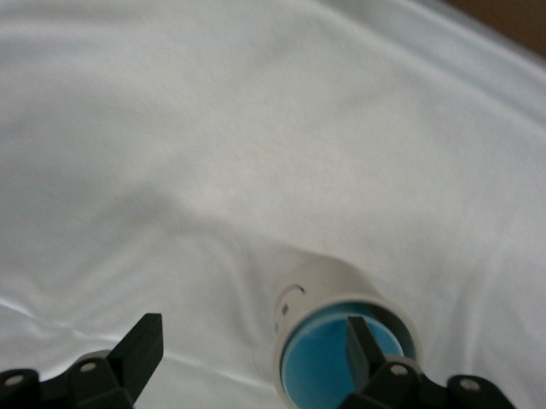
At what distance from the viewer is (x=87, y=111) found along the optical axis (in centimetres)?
24.4

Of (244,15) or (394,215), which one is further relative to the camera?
(394,215)

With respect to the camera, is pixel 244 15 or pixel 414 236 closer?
pixel 244 15

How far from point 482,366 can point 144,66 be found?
385 mm

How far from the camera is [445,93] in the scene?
0.841 ft

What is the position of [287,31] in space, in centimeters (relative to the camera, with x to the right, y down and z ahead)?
(0.8, -13.1, 24.2)

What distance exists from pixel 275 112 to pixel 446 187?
152mm

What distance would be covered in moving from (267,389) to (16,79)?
317mm

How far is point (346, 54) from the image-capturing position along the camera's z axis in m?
0.247

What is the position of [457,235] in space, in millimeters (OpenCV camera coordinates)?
(154, 23, 277)

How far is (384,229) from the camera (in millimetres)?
273

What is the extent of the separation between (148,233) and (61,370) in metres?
0.143

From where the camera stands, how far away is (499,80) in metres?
0.257

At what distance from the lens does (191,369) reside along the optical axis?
0.937 ft

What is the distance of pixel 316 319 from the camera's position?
0.193 meters

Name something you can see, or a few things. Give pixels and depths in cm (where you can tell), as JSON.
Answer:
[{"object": "white mug", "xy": [328, 280], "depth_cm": 23.2}, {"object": "blue cup", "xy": [320, 371]}]

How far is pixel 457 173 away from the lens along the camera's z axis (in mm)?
268

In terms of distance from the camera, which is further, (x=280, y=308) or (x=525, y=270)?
(x=525, y=270)
